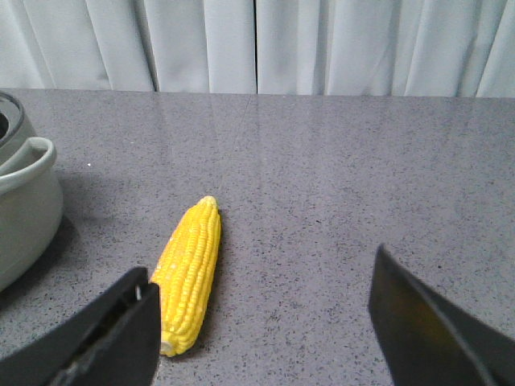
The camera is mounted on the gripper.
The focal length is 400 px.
Are my finger tips less than 540 millimeters off from the yellow corn? -> Yes.
